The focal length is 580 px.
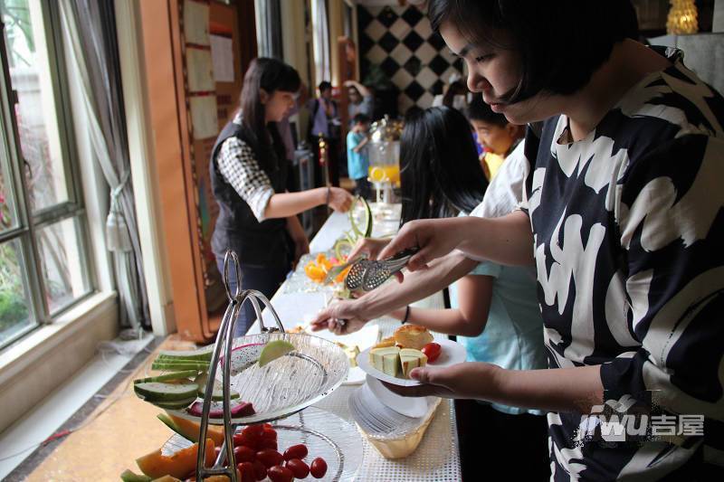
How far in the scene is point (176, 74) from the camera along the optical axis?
2.88m

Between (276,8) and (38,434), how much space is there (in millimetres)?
4033

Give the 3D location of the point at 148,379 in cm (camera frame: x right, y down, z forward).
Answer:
(-29, 19, 78)

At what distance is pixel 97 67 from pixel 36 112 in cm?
36

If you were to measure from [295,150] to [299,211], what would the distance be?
3.31m

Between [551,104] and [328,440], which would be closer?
[551,104]

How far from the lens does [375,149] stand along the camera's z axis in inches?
130

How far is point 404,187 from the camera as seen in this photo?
6.20 feet

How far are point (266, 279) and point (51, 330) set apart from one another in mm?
997

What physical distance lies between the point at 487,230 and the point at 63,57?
100 inches

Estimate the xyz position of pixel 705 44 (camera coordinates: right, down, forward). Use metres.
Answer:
(0.94, -0.54, 1.60)

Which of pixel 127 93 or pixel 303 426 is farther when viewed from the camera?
pixel 127 93

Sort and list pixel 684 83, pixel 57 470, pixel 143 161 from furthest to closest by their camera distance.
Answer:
pixel 143 161, pixel 57 470, pixel 684 83

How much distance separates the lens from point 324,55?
7.71 m

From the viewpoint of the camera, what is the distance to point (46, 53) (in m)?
2.75

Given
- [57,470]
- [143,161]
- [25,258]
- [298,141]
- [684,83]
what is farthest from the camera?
[298,141]

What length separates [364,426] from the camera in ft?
3.48

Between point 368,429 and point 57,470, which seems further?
point 57,470

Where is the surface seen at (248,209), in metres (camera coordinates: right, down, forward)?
(-0.48, -0.13, 2.47)

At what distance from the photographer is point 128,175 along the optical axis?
10.1ft

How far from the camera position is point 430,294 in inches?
59.6

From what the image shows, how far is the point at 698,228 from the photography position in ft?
1.99

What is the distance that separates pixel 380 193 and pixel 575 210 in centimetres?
276
